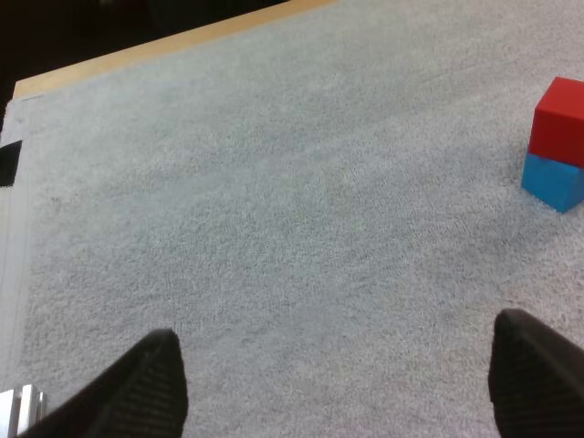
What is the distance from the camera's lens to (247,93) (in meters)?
0.513

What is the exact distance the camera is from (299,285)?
360 mm

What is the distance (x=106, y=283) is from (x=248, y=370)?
13.4cm

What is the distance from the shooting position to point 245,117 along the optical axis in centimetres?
49.0

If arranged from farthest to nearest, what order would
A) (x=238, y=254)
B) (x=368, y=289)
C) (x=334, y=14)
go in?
(x=334, y=14) > (x=238, y=254) > (x=368, y=289)

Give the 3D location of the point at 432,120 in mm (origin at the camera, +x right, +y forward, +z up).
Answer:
(102, 439, 85)

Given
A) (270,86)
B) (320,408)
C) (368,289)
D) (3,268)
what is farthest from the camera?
(270,86)

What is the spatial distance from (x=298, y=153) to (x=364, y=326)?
0.555 feet

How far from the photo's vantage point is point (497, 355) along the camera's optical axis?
0.316ft

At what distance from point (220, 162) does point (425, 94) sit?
17.9 centimetres

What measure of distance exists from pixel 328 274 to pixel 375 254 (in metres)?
0.034

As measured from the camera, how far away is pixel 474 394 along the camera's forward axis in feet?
0.958

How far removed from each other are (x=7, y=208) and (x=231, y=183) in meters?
0.195

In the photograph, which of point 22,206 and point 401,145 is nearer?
point 401,145

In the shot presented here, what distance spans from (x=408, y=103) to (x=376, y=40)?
10.3cm

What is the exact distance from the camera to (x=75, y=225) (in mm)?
440

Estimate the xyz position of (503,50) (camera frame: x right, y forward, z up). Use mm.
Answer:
(171, 478, 152)

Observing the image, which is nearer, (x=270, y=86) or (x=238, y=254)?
(x=238, y=254)

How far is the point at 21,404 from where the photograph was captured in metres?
0.331

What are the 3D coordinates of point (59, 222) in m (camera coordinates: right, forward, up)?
(-0.194, 0.447, 0.005)

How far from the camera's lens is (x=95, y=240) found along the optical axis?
0.425m

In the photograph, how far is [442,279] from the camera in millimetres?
342

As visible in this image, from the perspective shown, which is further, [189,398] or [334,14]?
[334,14]
